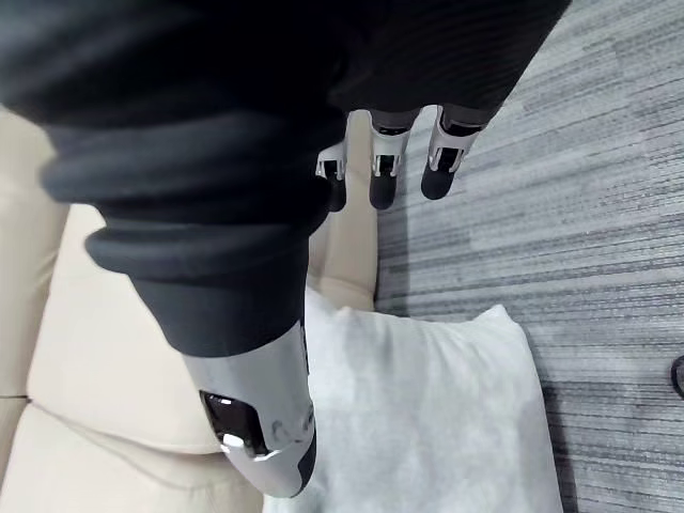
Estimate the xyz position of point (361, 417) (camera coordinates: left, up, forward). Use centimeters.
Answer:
(-2.4, -13.0, 28.1)

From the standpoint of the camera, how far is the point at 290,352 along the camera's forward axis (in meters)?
0.070

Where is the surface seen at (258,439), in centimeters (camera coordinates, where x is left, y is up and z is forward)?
(1.8, -4.1, 7.6)

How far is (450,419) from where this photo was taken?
0.328 metres

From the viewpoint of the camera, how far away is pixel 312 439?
0.086 m

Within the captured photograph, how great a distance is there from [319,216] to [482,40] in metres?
0.047

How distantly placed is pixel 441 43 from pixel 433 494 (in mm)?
339

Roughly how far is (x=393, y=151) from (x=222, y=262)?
0.129 meters

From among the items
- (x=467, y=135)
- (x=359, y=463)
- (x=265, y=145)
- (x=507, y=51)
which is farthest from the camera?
(x=359, y=463)

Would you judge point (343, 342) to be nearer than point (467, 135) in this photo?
No

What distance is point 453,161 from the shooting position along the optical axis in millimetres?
157

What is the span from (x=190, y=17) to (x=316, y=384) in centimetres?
28.0

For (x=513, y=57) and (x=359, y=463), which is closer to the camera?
(x=513, y=57)

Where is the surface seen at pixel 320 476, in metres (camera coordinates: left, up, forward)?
(0.011, -0.162, 0.251)

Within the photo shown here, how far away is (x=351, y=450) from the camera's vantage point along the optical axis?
0.267 metres

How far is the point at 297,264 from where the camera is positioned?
6.4 cm

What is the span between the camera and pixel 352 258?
604mm

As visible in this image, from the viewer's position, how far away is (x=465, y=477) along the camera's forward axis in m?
0.308

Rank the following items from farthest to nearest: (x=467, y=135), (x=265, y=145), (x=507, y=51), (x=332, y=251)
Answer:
(x=332, y=251) → (x=467, y=135) → (x=507, y=51) → (x=265, y=145)

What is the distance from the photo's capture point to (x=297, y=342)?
71mm

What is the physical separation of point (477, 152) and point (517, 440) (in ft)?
1.538

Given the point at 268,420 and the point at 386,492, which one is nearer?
the point at 268,420
